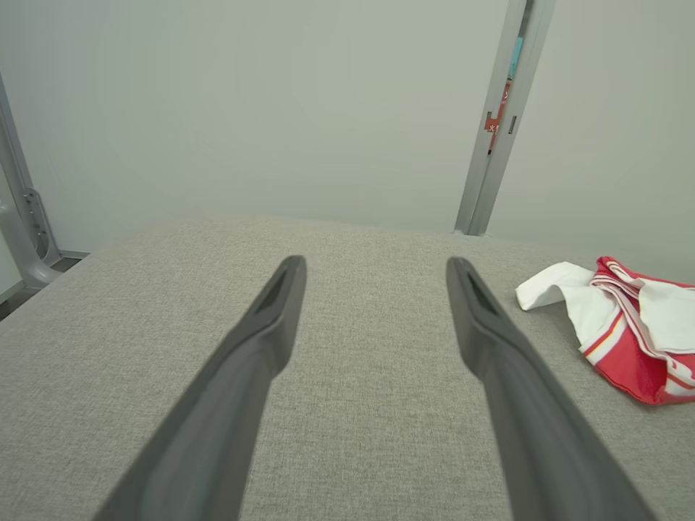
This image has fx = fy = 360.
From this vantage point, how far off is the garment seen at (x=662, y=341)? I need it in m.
0.274 meters
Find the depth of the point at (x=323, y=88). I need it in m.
0.663 meters
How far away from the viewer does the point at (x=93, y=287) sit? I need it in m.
0.332 meters
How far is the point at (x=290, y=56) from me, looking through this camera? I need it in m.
0.639 meters
